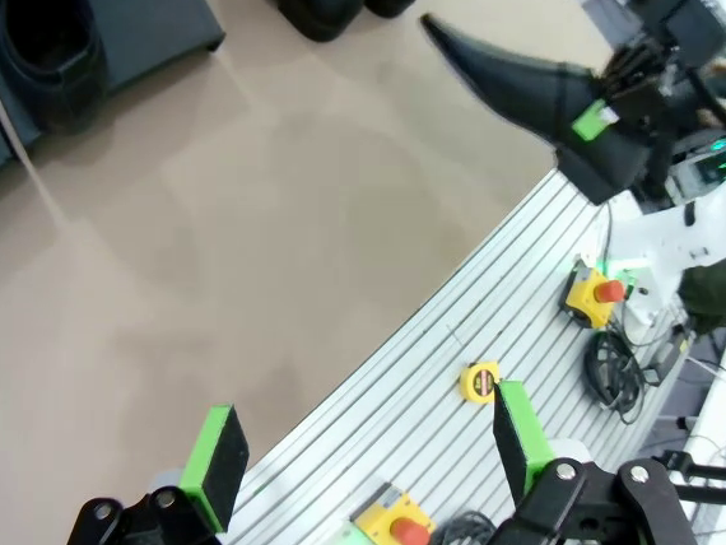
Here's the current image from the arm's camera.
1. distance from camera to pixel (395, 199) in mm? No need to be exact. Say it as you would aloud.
five hundred millimetres
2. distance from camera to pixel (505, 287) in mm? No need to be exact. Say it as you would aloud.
seven hundred eleven millimetres
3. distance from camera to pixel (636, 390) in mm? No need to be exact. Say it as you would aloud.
seven hundred fifty-five millimetres
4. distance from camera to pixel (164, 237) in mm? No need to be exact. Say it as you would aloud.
four hundred one millimetres
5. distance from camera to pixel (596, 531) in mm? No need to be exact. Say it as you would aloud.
eighty-eight millimetres
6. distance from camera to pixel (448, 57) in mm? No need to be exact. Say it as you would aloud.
four hundred four millimetres
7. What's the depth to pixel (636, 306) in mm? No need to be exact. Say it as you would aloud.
seven hundred eighty-seven millimetres
